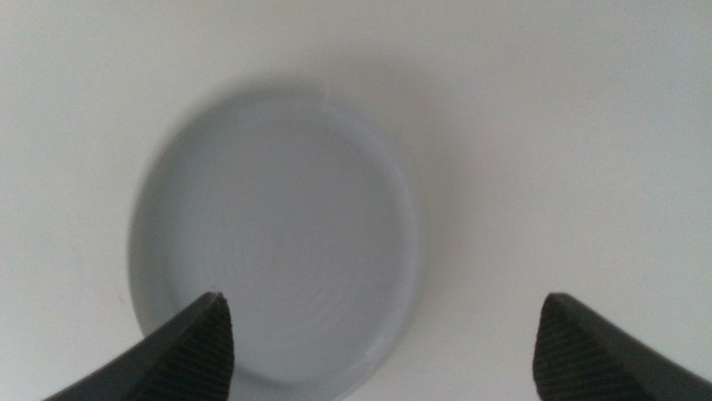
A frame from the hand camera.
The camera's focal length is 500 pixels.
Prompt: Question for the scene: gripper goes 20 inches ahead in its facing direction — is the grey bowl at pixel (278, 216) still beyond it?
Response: no

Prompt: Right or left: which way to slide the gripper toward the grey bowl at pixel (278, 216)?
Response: Left, I think.

